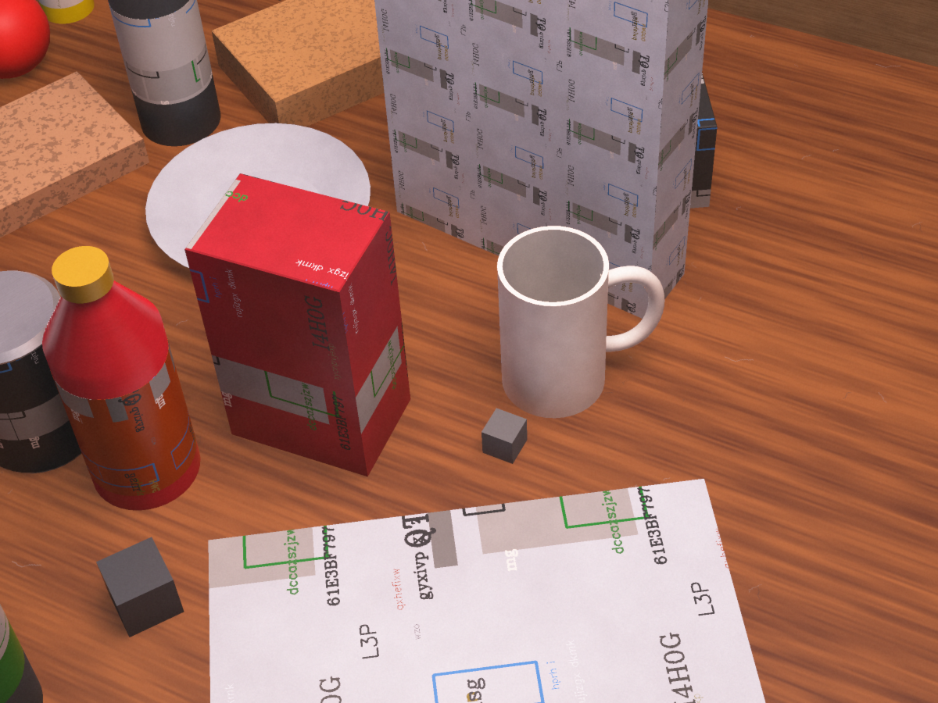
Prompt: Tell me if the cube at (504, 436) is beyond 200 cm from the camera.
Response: No.

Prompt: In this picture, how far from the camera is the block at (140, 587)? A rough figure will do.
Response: Roughly 86 cm from the viewpoint.

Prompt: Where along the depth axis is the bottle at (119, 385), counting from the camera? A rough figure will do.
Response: Roughly 85 cm from the viewpoint.

